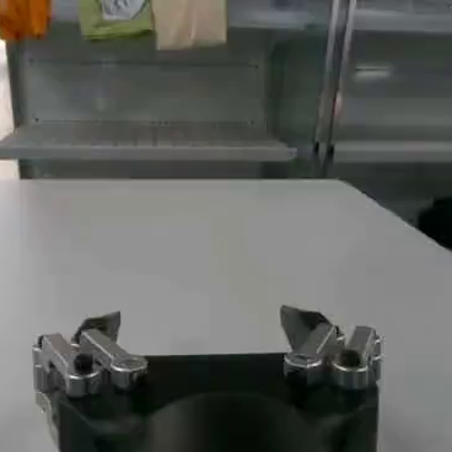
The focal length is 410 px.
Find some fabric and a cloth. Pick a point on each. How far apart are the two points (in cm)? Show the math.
Fabric: at (190, 21), depth ≈ 105.8 cm
Cloth: at (113, 19), depth ≈ 103.7 cm
Offset in the image plane ≈ 19.8 cm
Depth offset = 105.8 - 103.7 = 2.1 cm
Straight-line distance = √(offset in the image plane² + depth offset²) = √(19.8² + 2.1²) = 19.9 cm
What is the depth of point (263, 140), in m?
1.306
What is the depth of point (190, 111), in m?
1.516
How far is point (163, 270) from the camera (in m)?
0.392
